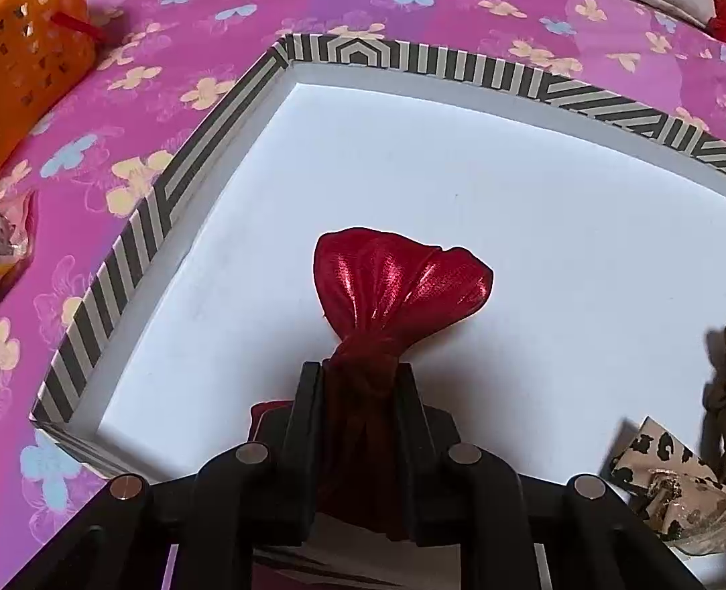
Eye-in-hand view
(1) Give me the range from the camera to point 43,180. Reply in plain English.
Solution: 0.202 m from the camera.
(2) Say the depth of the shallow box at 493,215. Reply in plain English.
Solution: About 0.173 m.
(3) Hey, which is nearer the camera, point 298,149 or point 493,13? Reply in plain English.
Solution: Looks like point 298,149.
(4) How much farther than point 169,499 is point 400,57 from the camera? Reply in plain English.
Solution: Around 0.128 m, I think.
